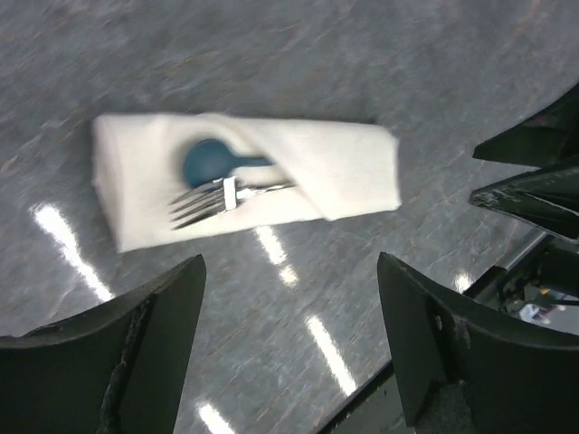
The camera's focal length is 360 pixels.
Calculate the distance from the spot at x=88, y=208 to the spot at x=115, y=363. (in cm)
21.1
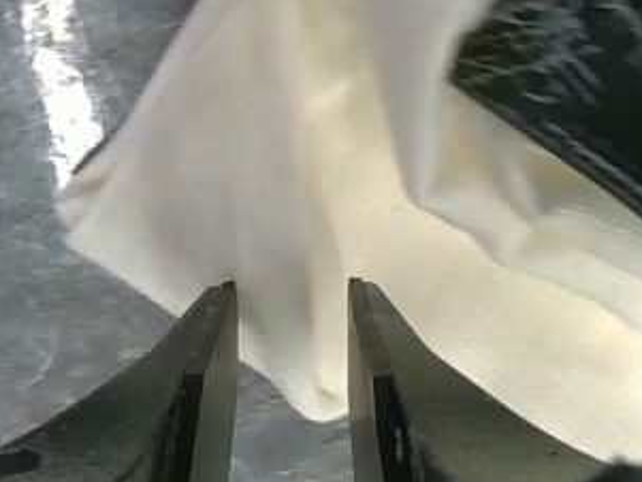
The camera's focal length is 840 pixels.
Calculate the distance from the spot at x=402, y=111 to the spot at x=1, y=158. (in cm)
8.6
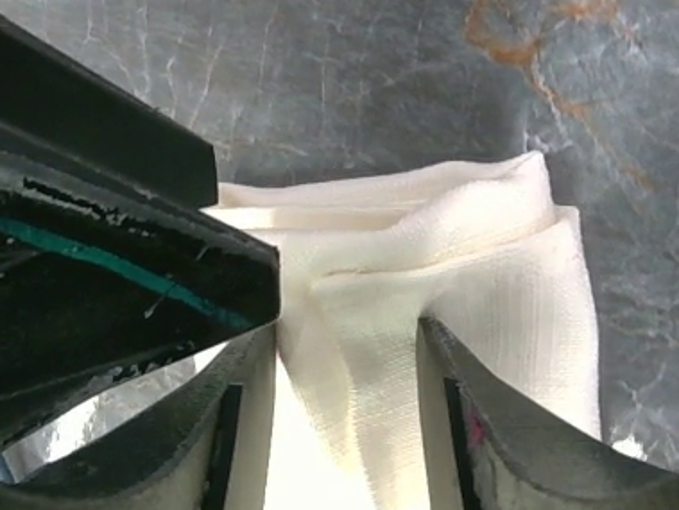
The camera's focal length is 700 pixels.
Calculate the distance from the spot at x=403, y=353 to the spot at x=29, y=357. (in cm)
7.9
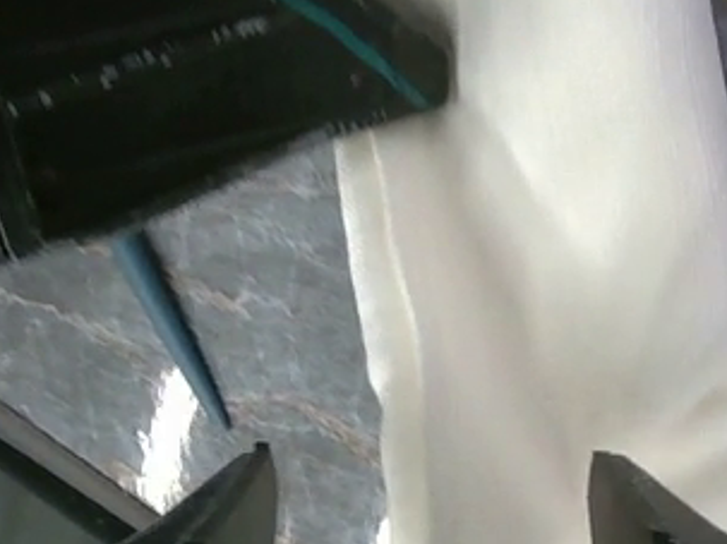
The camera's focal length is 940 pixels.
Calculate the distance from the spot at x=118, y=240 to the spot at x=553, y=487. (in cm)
12.3
